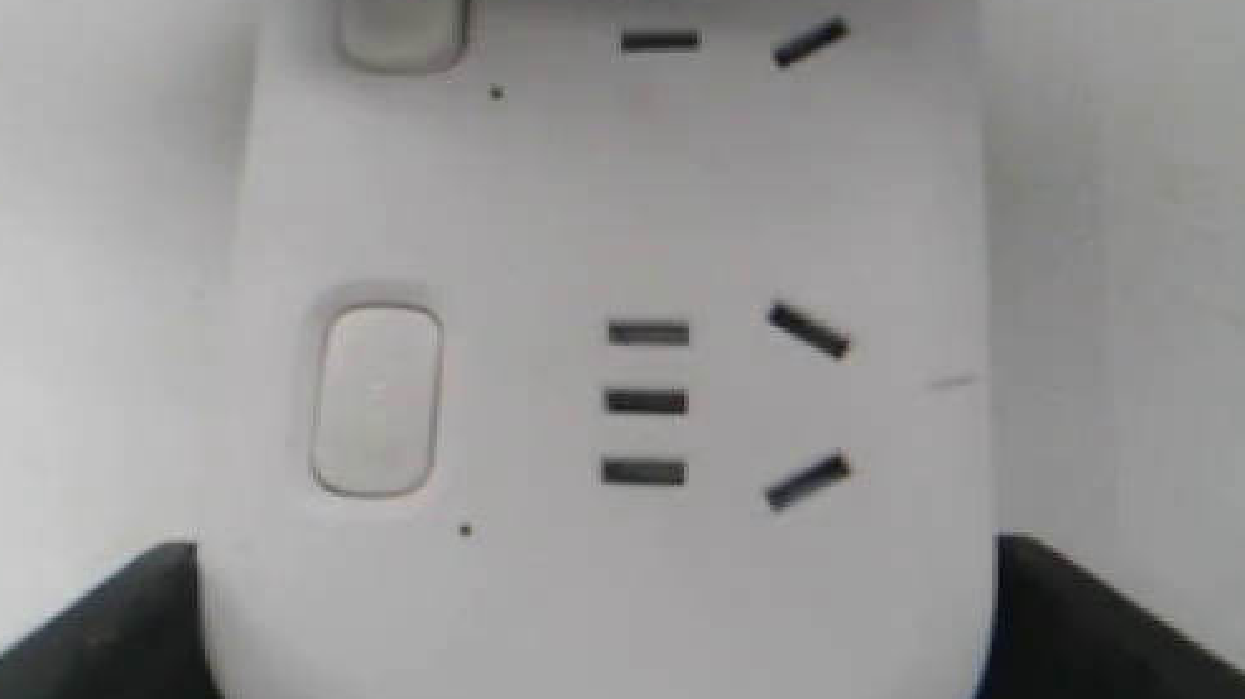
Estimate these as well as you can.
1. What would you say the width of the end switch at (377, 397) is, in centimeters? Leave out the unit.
1.1
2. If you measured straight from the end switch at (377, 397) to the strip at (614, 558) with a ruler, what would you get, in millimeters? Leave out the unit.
27
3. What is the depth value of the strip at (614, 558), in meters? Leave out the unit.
0.108
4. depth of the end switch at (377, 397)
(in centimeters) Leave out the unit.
11.5
